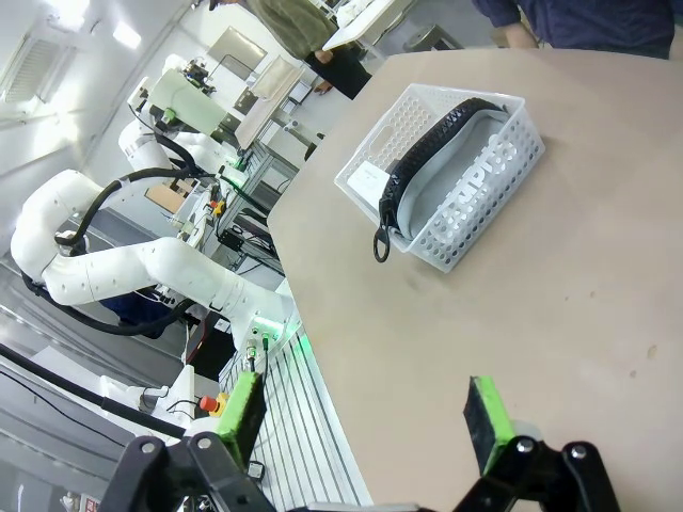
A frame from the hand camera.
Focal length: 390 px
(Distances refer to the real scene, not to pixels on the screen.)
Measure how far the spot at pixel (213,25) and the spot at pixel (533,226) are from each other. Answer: approx. 4472 millimeters
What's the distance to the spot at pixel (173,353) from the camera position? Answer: approx. 3405 millimeters
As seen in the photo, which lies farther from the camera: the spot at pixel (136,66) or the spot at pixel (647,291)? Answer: the spot at pixel (136,66)
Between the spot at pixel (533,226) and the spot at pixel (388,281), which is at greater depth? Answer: the spot at pixel (388,281)
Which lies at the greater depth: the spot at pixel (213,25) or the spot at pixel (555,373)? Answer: the spot at pixel (213,25)
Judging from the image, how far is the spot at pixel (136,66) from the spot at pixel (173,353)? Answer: approx. 3240 millimeters
